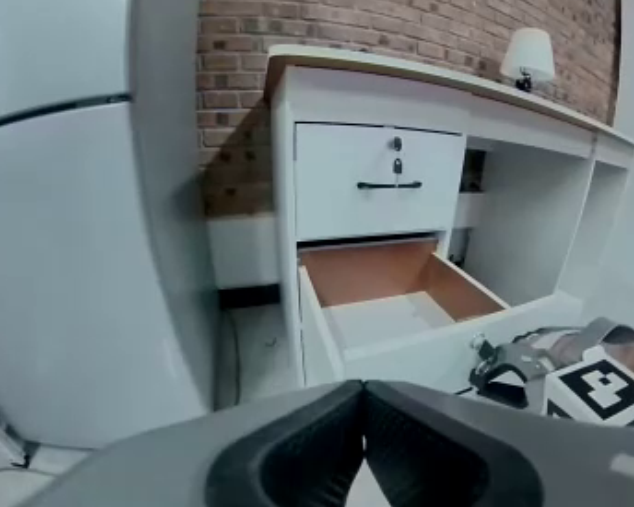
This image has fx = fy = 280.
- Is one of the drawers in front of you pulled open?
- Yes, the lower one.
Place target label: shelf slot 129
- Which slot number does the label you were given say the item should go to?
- The label says the item should go to shelf slot 129.
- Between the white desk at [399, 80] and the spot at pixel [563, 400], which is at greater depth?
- The white desk at [399, 80]
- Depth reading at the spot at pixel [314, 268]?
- 512 mm
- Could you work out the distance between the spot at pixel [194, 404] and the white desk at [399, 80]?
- 687 mm
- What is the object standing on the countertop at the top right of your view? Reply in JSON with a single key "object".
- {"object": "lamp"}
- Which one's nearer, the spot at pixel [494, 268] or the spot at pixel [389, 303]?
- The spot at pixel [389, 303]
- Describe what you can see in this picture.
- A white desk with an open, empty drawer stands against a brick wall, with a lamp on top, a tall white appliance-like unit to the left, and a person's hand with a strapped device and a black-and-white marker at the lower right.
